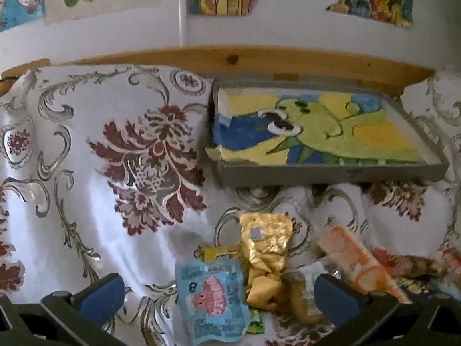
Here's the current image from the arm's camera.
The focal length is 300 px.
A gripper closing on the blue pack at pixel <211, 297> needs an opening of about 63 mm.
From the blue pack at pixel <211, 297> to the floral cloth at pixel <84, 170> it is 189 mm.
